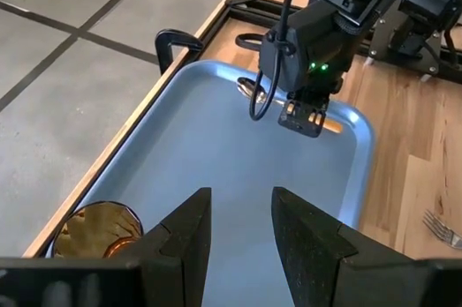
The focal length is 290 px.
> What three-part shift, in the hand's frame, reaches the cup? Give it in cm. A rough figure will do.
left by 14 centimetres, down by 12 centimetres, forward by 14 centimetres
